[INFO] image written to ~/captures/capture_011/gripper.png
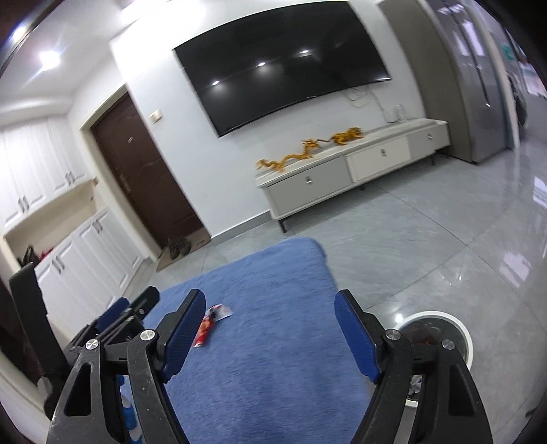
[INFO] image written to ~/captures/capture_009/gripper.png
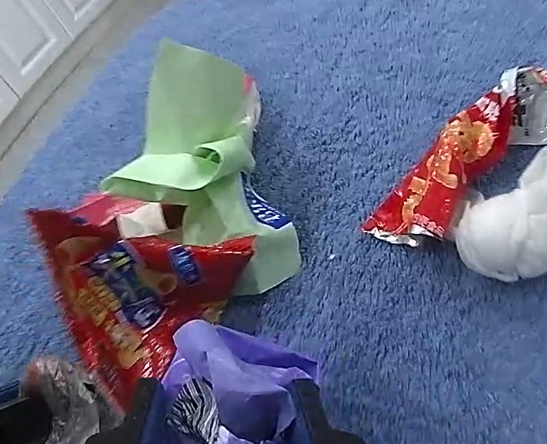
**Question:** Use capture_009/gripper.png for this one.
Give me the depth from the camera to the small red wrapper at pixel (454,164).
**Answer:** 0.17 m.

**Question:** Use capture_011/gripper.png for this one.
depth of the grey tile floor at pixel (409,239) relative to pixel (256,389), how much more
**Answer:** 0.69 m.

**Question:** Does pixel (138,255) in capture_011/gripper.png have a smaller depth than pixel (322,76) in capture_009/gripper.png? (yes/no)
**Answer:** No.

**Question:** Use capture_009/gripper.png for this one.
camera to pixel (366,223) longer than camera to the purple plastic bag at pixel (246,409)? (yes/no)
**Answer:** Yes.

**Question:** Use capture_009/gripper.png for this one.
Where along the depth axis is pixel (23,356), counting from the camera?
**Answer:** 0.22 m.

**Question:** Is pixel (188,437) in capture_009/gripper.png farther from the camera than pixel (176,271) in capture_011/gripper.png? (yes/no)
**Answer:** No.

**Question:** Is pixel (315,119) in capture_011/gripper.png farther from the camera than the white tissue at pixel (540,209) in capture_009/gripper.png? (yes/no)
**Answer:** Yes.

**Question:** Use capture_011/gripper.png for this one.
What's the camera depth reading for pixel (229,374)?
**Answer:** 0.31 m.

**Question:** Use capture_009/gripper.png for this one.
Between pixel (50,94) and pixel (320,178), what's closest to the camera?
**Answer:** Pixel (320,178).

